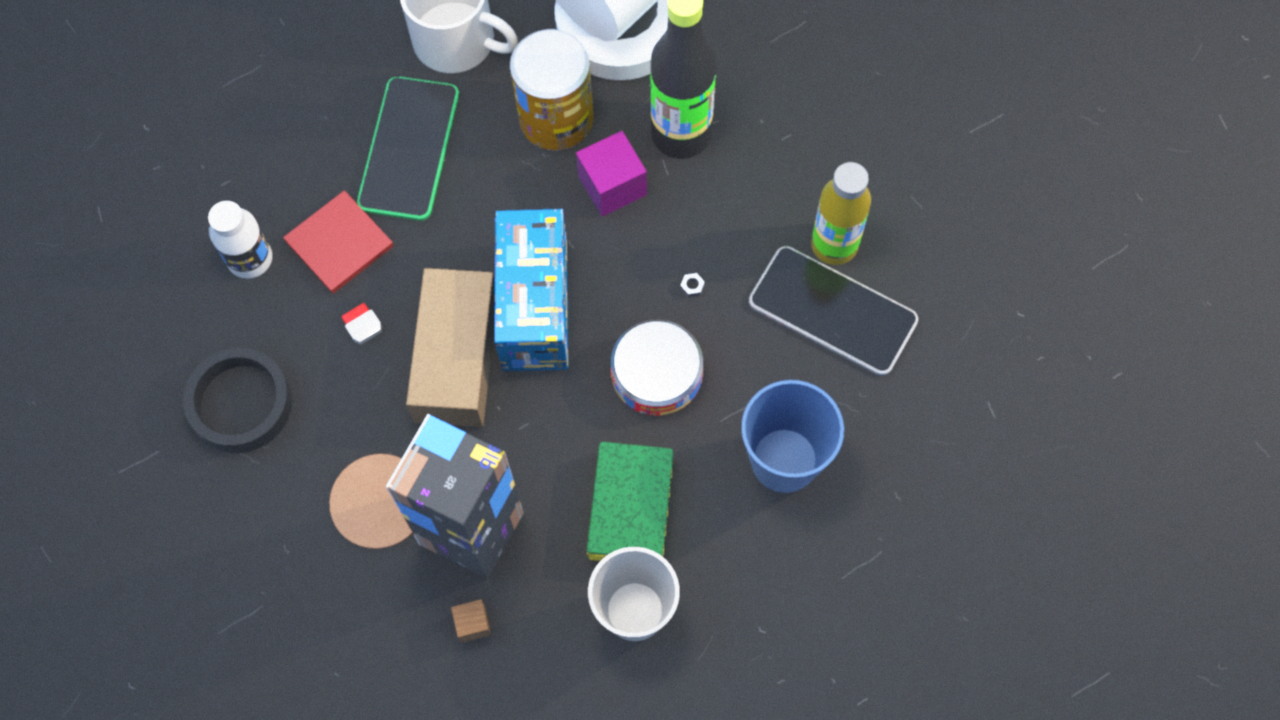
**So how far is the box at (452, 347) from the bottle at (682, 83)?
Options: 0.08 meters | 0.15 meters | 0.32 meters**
0.32 meters

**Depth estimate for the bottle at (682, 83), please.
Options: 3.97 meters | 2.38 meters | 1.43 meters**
1.43 meters

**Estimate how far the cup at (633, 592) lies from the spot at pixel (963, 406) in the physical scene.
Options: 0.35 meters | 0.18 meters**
0.35 meters

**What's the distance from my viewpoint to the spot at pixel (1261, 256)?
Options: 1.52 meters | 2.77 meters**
1.52 meters

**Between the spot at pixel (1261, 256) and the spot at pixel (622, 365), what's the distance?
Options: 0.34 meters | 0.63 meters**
0.63 meters

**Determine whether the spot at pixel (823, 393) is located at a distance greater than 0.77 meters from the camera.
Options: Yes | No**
Yes

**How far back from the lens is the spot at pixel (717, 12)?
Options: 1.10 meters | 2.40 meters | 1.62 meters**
1.62 meters

